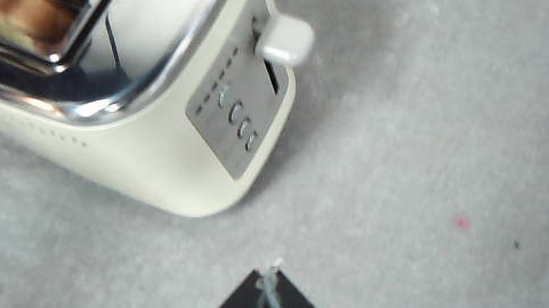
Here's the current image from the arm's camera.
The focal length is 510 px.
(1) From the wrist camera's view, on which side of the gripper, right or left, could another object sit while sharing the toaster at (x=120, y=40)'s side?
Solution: left
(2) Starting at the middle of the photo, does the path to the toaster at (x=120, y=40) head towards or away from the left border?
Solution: towards
